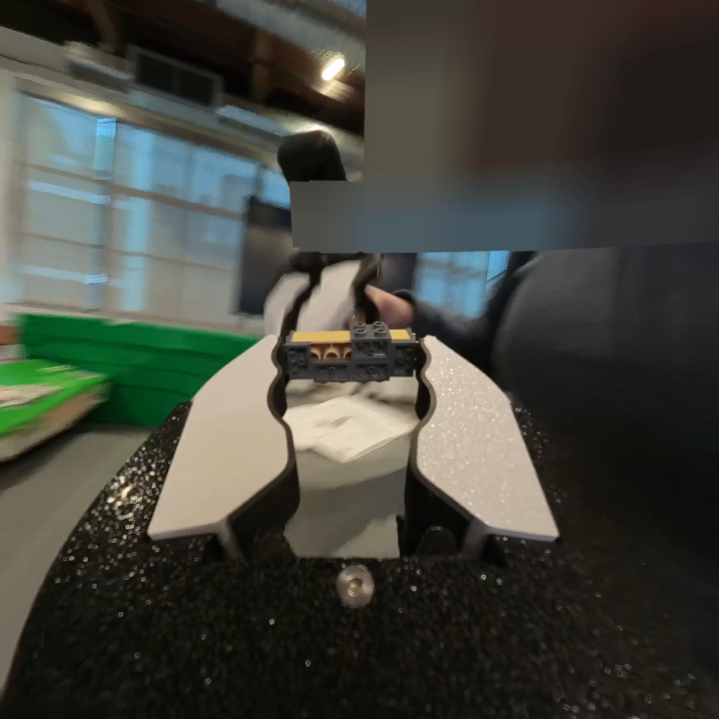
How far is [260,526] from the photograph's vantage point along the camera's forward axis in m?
0.067

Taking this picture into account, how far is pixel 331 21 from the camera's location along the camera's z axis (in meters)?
1.984

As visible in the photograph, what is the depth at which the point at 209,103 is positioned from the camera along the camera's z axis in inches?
113.01

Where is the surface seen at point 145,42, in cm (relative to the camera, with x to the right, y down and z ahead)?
(-185.8, -274.4, 277.3)

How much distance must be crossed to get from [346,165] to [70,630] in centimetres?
414.1

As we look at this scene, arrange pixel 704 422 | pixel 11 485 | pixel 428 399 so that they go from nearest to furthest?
pixel 428 399 → pixel 704 422 → pixel 11 485

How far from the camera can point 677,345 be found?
19.1cm

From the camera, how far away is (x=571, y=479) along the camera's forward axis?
2.84 inches

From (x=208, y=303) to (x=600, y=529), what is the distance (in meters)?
4.196

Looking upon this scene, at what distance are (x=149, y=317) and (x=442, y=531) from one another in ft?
14.081

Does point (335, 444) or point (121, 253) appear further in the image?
point (121, 253)

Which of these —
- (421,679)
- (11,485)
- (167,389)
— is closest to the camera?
(421,679)

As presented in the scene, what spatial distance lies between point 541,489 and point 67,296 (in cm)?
455.6

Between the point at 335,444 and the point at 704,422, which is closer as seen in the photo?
the point at 704,422

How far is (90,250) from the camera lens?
3358 millimetres

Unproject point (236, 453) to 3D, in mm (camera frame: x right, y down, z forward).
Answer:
(-29, 22, 75)

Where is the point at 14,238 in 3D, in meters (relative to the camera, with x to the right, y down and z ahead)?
(-3.401, -1.182, 3.103)

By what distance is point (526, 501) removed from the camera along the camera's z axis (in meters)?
0.067

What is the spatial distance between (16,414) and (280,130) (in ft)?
12.584

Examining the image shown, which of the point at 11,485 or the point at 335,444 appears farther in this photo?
the point at 335,444

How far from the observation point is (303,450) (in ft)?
1.329

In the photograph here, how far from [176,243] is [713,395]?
4317mm

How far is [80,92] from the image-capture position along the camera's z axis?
3088 millimetres
